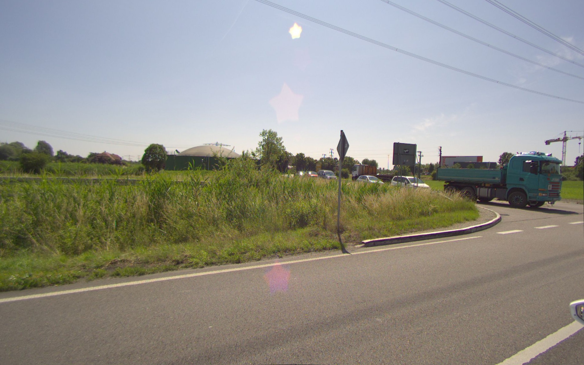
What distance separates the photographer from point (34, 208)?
263 inches

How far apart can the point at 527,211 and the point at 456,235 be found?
415 inches

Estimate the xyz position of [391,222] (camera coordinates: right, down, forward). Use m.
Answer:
(2.94, 1.10, 9.02)

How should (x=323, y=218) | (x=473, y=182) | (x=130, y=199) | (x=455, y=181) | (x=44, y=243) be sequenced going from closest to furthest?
(x=44, y=243) → (x=130, y=199) → (x=323, y=218) → (x=473, y=182) → (x=455, y=181)

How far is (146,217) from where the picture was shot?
7740 millimetres

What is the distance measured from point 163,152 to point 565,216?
76.0 m

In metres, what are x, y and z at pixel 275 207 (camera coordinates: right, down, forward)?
(-0.67, 0.76, 10.44)

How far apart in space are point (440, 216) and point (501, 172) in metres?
13.6

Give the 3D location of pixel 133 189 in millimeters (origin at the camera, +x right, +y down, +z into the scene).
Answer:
(-4277, 121, 7943)

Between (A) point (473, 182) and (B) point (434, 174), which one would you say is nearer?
(A) point (473, 182)

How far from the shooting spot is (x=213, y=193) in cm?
879

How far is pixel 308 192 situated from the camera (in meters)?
11.5

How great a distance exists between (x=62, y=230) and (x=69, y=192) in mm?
968

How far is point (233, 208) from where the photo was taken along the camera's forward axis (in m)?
8.86

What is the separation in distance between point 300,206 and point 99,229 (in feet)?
18.2

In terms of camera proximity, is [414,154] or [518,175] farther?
[414,154]

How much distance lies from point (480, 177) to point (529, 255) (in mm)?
17401

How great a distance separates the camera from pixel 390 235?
25.9 ft

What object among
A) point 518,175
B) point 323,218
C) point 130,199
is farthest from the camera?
point 518,175

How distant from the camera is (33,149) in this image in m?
62.7

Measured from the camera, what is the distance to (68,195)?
282 inches

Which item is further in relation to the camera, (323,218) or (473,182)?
(473,182)

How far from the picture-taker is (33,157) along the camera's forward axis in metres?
61.8
